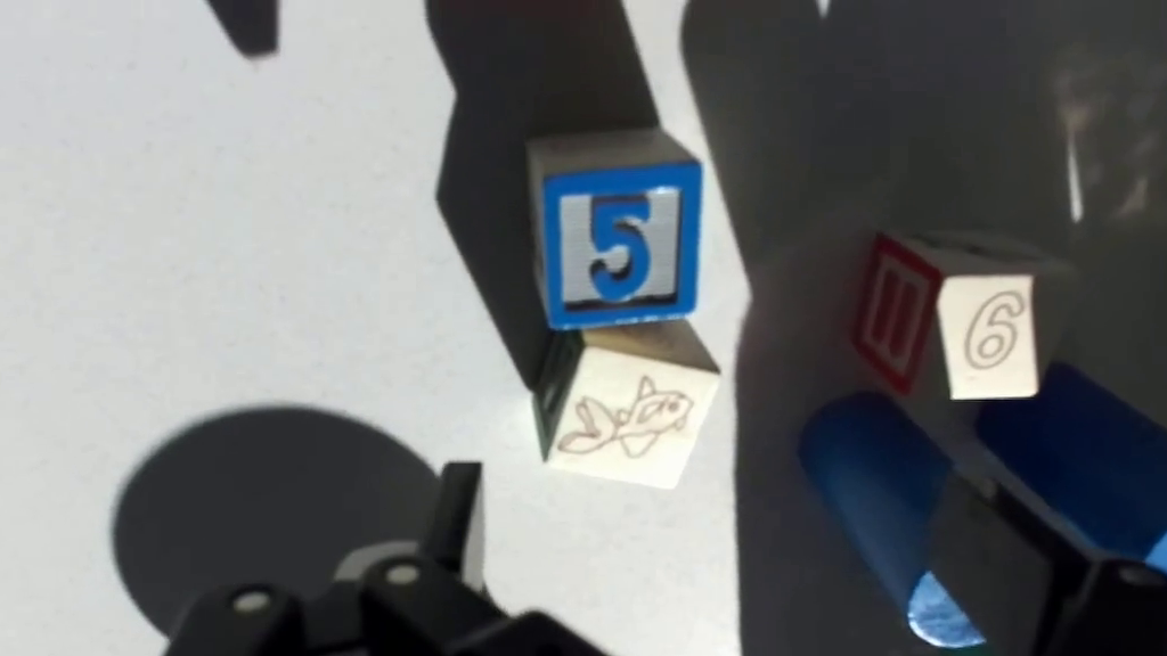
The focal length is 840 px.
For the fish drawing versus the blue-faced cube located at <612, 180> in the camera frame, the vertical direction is down.
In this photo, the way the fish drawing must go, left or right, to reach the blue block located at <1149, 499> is right.
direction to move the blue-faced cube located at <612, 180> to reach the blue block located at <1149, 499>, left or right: right
